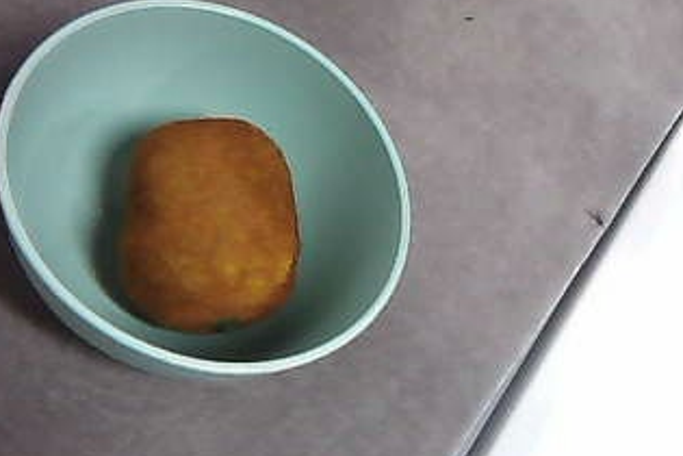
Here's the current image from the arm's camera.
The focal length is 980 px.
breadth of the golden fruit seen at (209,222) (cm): 5
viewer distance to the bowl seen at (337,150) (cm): 33
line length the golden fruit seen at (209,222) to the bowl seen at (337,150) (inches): 2
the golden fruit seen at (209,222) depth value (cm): 29
